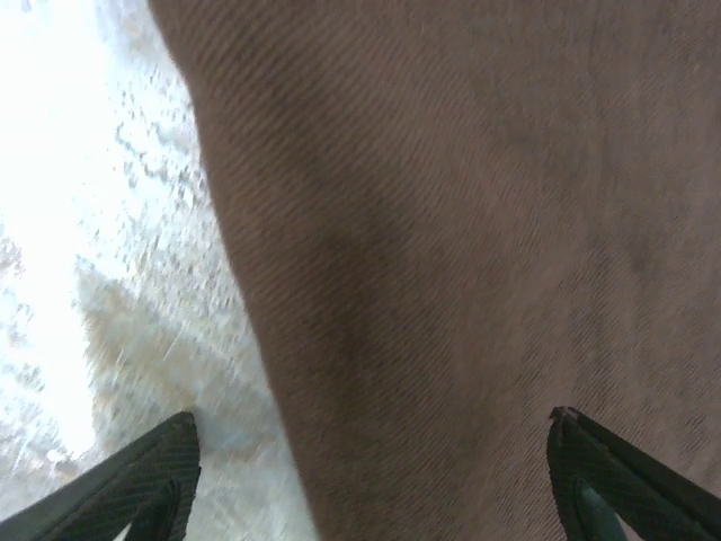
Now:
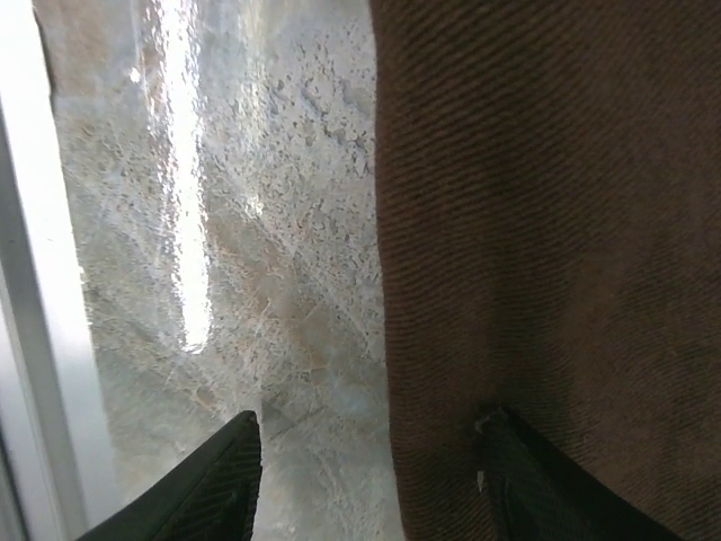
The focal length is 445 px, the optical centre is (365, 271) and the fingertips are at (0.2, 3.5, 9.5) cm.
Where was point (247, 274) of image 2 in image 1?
[91, 325]
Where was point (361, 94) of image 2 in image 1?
[175, 132]
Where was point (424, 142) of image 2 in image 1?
[243, 157]
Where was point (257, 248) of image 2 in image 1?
[98, 297]
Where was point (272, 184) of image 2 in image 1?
[102, 231]
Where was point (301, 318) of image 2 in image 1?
[160, 358]
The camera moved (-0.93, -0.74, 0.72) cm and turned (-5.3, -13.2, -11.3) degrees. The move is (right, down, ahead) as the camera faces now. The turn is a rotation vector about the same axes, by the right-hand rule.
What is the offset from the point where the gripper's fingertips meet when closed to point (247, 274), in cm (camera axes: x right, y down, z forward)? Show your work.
Match in image 1: (91, 325)
Lens distortion: small
Without the rotation = (91, 325) rotated by (5.3, 13.2, 11.3) degrees = (216, 241)
Disparity in y = 241 − 274 = -33 px
Pixels from centre = 241 − 271 = -30 px
Depth = (focal length × move down − pixels from centre × move ahead) / disparity = (445 × (-0.74) − (-30) × 0.72) / (-33) = (-329.3 − (-21.6)) / (-33) = -307.7 / (-33) = 9.3 cm
Right of the camera = (x − centre x) × depth / focal length = (247 − 365) × 9.3 / 445 = -2.5 cm
Down from the camera = (y − centre y) × depth / focal length = (274 − 271) × 9.3 / 445 = 0.1 cm
From the fingertips = (right, down, depth) − fingertips = (-2.5, 0.1, 9.3) − (0.2, 3.5, 9.5) = (-2.7, -3.4, -0.2) cm
Between the fingers? no
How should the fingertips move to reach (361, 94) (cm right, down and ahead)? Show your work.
Match in image 1: (175, 132)
Lens distortion: small
Without the rotation = (175, 132) rotated by (5.3, 13.2, 11.3) degrees = (315, 71)
Disparity in x = 315 − 361 = -46 px
Pixels from centre = 315 − 365 = -50 px
Depth = (focal length × move right − pixels from centre × move ahead) / disparity = (445 × (-0.93) − (-50) × 0.72) / (-46) = (-413.85 − (-36)) / (-46) = -377.85 / (-46) = 8.2 cm
Right of the camera = (x − centre x) × depth / focal length = (361 − 365) × 8.2 / 445 = -0.1 cm
Down from the camera = (y − centre y) × depth / focal length = (94 − 271) × 8.2 / 445 = -3.3 cm
From the fingertips = (right, down, depth) − fingertips = (-0.1, -3.3, 8.2) − (0.2, 3.5, 9.5) = (-0.3, -6.8, -1.3) cm
Between the fingers? no
